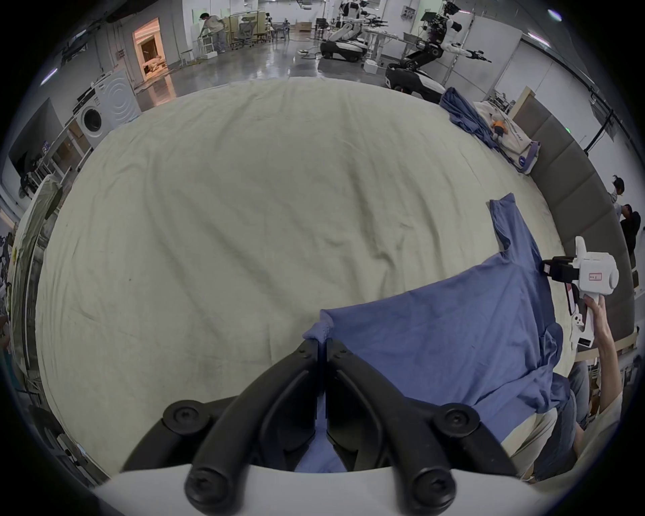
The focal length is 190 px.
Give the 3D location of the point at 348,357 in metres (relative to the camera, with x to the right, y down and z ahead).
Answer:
(0.012, 0.047, 0.083)

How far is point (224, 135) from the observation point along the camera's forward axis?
0.288m

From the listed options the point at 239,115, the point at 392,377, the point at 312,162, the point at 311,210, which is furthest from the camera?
the point at 239,115

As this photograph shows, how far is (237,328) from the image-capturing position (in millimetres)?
175

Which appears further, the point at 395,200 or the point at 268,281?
the point at 395,200

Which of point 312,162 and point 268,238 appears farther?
point 312,162

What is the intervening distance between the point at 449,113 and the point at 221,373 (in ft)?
3.271

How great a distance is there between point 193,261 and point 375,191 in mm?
262

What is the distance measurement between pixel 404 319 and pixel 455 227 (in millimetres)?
184

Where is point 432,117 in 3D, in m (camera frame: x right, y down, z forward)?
(0.355, -0.461, 0.438)

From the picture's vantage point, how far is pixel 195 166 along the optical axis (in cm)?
25.2

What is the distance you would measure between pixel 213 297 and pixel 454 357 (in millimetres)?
294

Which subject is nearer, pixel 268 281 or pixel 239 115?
pixel 268 281

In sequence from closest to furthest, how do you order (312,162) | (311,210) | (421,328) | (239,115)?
(421,328) → (311,210) → (312,162) → (239,115)

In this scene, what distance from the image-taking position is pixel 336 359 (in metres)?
0.081

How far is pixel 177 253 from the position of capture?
19.6 cm

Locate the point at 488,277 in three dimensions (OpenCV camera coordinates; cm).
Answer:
(26.6, 3.0, 22.8)

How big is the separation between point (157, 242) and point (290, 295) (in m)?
0.203

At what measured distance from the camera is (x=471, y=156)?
377mm

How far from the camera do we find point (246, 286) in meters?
0.192

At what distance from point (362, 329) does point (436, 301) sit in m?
0.104

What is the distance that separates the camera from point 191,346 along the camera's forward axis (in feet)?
0.527

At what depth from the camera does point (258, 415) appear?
0.150 feet
